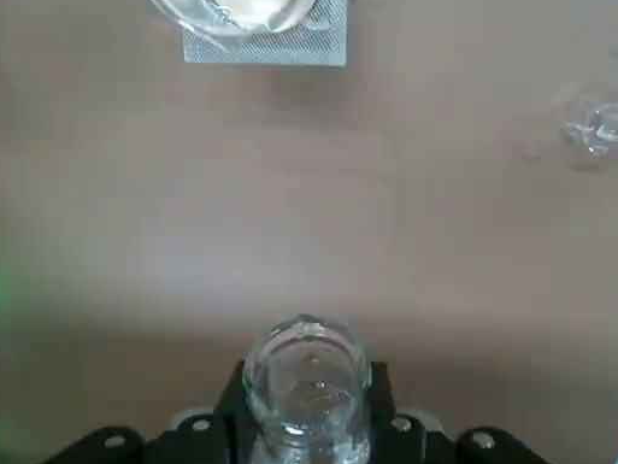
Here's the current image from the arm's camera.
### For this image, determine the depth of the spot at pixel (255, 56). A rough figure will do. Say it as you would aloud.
Three hundred sixty-one millimetres.

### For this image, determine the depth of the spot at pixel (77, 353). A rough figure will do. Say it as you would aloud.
Six hundred forty-nine millimetres.

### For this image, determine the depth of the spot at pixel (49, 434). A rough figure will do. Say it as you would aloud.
Seven hundred ten millimetres.

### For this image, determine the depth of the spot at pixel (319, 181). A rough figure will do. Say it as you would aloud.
Five hundred thirty-five millimetres.

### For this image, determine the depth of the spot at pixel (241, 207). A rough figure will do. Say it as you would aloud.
Five hundred fifty-three millimetres.

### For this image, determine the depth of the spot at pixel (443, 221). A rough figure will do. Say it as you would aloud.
Five hundred forty-six millimetres.

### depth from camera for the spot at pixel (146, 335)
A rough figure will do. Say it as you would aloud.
Six hundred thirty-two millimetres.

